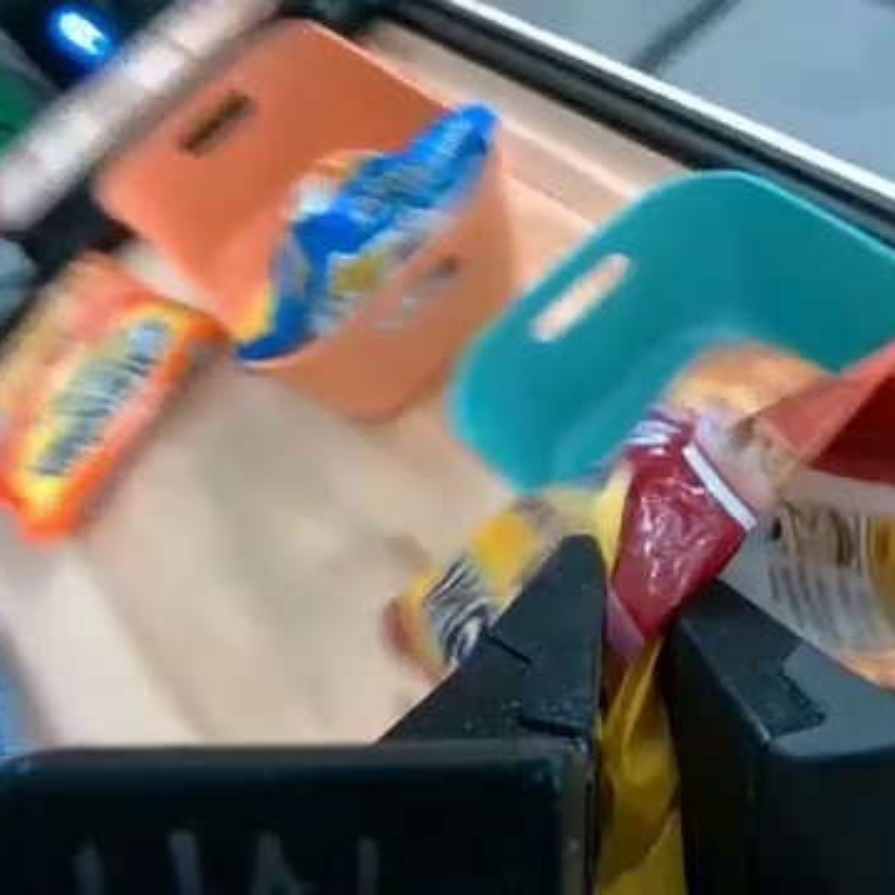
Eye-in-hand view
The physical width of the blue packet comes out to 3.8 centimetres.
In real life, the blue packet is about 12.8 centimetres long.
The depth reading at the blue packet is 31.3 centimetres.
